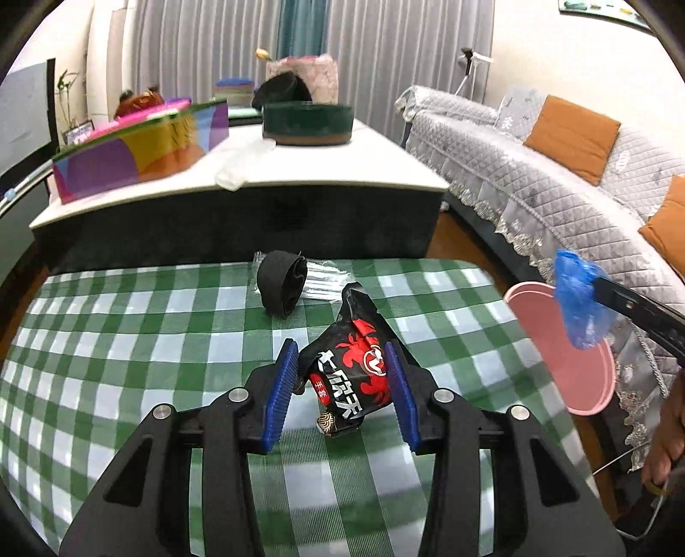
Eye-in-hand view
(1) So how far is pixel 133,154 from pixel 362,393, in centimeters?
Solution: 32.2 cm.
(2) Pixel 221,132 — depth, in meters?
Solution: 0.358 m.
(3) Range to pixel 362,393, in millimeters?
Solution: 104 mm.
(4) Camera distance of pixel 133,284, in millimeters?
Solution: 242 mm.
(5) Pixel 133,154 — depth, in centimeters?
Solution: 20.1 cm.
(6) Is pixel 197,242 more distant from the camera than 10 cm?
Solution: Yes.
